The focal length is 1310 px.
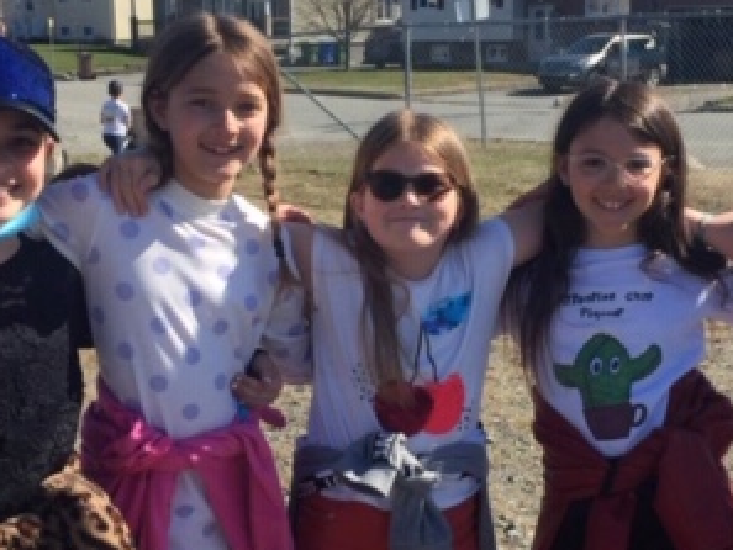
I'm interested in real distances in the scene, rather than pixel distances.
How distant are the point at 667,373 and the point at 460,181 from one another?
1.84 ft

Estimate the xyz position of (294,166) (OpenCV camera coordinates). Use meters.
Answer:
(-0.96, -1.46, 17.71)

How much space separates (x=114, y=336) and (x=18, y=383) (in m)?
0.27

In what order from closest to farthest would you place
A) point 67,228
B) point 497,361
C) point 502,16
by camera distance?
point 67,228, point 497,361, point 502,16

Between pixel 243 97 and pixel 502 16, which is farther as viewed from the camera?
pixel 502 16

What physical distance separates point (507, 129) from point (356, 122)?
3.67 metres

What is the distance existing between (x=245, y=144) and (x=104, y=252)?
0.32 metres

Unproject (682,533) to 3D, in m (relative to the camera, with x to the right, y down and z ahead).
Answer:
(0.60, 0.49, 2.45)

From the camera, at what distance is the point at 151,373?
2300 millimetres

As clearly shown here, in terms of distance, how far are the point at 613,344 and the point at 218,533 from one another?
840mm

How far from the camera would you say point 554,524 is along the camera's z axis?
257 cm

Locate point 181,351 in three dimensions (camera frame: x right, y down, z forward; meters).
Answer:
(-0.33, 0.14, 2.31)

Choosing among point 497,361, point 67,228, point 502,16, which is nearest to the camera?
point 67,228

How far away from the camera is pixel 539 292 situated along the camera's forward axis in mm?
2575

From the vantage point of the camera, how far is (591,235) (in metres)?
2.60

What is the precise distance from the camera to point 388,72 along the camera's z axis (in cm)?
4270

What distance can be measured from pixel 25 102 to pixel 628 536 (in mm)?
1364

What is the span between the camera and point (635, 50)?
32355 millimetres

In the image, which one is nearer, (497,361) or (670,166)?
(670,166)

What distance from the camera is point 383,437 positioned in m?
2.43

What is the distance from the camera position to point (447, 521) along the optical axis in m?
2.46

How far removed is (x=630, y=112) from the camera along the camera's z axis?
2504 mm

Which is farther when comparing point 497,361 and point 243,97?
point 497,361
